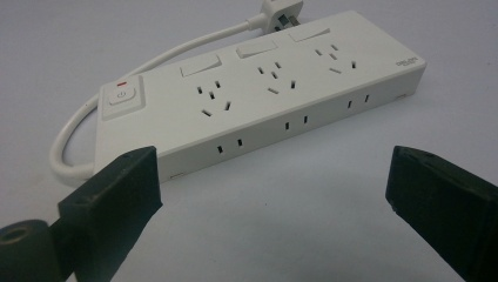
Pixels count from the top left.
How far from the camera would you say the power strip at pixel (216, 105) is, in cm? Close to 16 cm.
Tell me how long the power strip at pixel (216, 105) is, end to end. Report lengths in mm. Estimated 208 mm.
